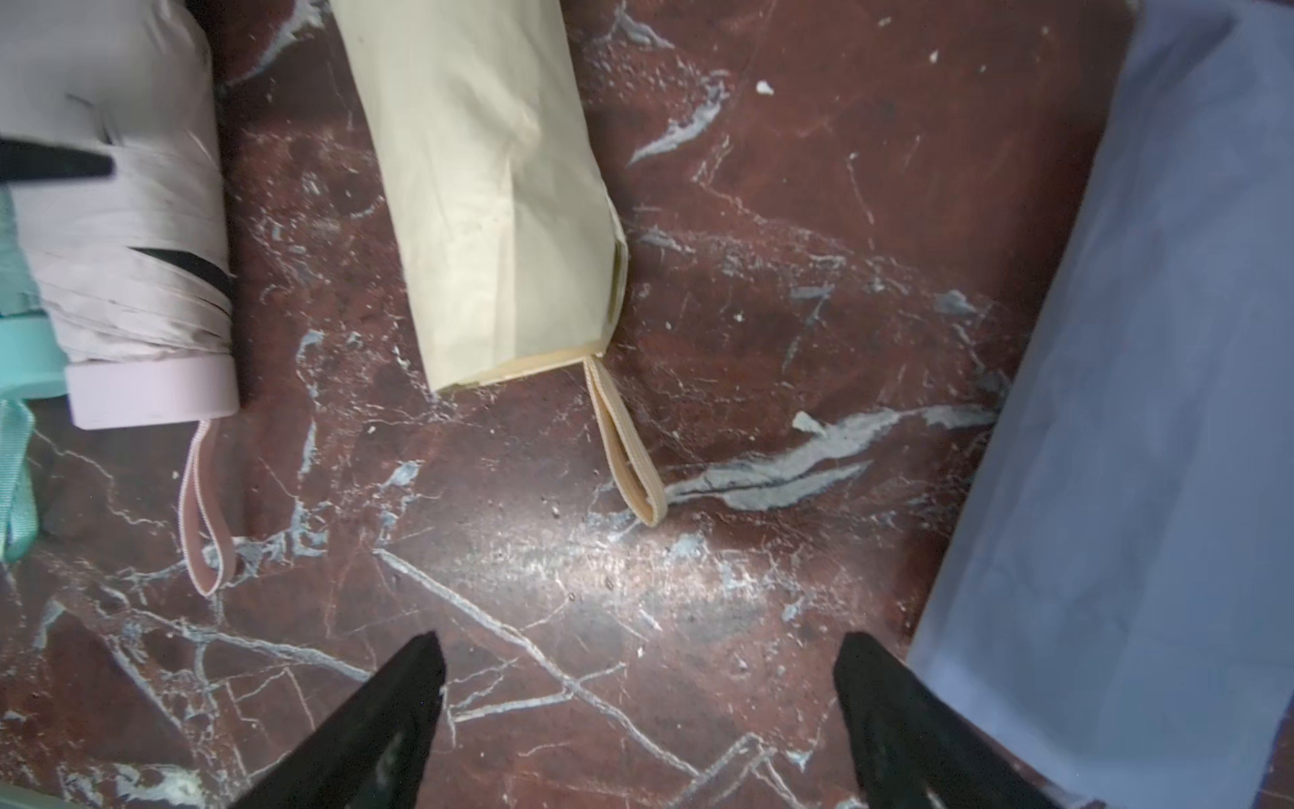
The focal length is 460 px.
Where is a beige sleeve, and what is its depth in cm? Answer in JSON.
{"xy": [490, 197], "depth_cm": 11.6}
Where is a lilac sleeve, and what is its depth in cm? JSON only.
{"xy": [1135, 420], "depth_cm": 10.3}
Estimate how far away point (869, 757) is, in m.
0.085
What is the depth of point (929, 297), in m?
0.140
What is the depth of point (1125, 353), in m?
0.105
